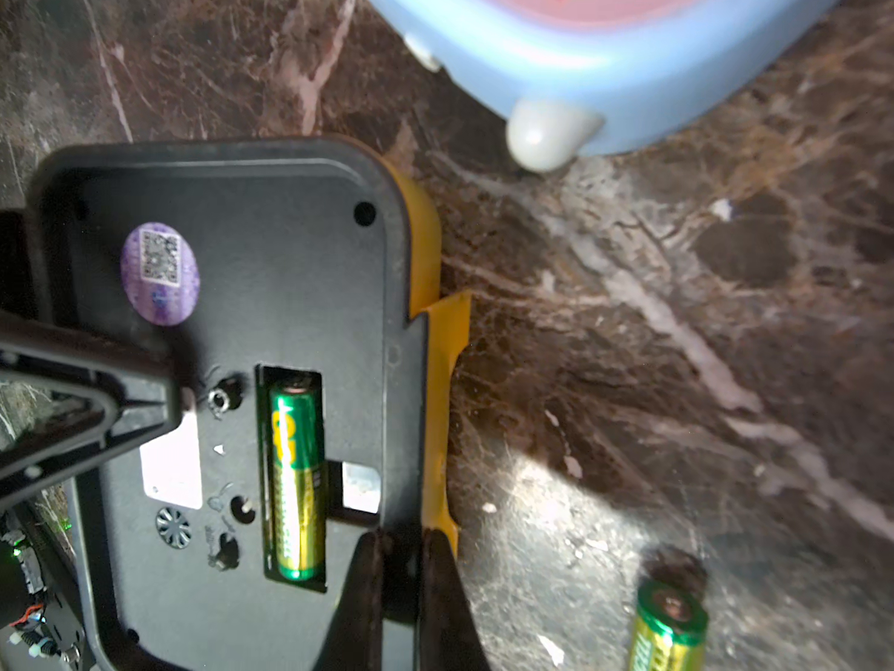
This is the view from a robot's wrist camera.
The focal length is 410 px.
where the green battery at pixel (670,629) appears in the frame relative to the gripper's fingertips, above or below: Below
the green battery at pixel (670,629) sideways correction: Right: 6.0 centimeters
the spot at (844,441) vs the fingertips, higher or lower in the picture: Higher
